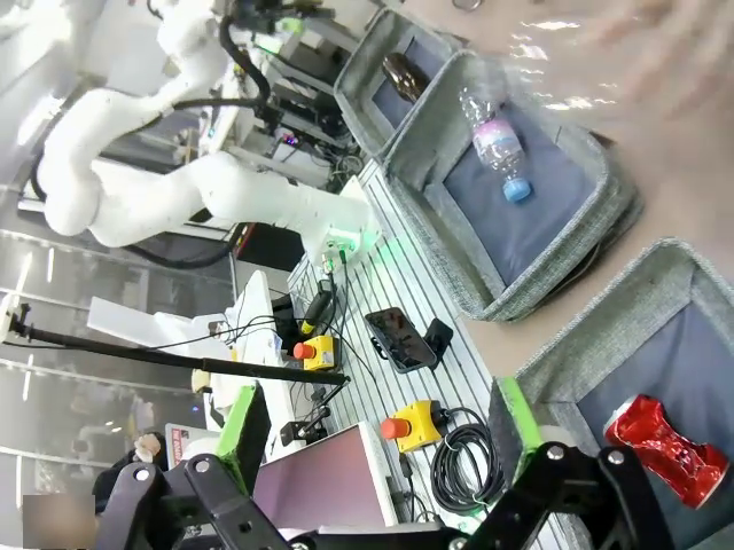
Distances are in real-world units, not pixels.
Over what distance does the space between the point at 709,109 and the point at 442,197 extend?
0.39m

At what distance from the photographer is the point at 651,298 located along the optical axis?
327 millimetres

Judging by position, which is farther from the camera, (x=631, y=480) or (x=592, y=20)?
(x=592, y=20)

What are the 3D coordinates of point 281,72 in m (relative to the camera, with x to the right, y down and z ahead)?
(-0.461, -1.138, 2.021)

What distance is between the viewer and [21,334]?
1.467 ft

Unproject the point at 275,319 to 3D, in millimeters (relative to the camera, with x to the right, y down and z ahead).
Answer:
(-243, 94, 1092)

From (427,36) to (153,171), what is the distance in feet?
13.31

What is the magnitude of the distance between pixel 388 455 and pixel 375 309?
1.039 feet

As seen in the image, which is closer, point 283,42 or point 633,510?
point 633,510

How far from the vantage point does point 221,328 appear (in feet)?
4.05

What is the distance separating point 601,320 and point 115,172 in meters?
4.06

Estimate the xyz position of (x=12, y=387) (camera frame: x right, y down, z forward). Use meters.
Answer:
(-2.281, 0.668, 1.915)

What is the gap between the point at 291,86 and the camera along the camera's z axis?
2.26m

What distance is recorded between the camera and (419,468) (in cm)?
71.3

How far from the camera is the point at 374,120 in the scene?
78.1 cm

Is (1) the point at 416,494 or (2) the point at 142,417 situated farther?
(2) the point at 142,417

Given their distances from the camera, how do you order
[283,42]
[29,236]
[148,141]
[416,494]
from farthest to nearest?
1. [148,141]
2. [29,236]
3. [283,42]
4. [416,494]

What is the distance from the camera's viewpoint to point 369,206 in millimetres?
998

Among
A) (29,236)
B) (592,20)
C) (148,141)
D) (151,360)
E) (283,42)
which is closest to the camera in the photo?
(592,20)

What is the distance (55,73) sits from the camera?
291.1 cm

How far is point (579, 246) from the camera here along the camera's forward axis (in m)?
0.36

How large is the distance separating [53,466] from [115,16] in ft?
12.52

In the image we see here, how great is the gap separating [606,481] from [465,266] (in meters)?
0.43
